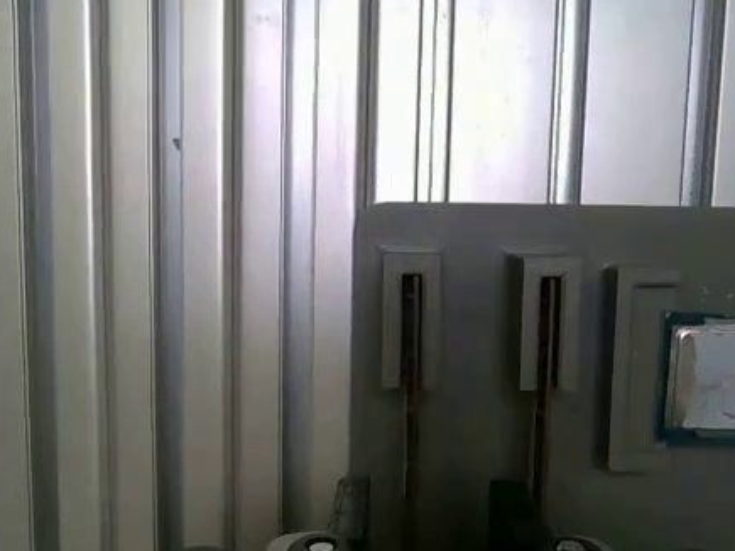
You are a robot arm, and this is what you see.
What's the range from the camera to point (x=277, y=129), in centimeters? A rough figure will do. 20 centimeters.
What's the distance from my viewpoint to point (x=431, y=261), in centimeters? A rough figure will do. 17 centimeters.
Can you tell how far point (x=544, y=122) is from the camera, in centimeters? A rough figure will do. 20 centimeters.
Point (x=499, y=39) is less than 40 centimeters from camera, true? Yes.
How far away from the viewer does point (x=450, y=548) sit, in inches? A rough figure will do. 8 inches.
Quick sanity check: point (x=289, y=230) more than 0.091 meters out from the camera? Yes.
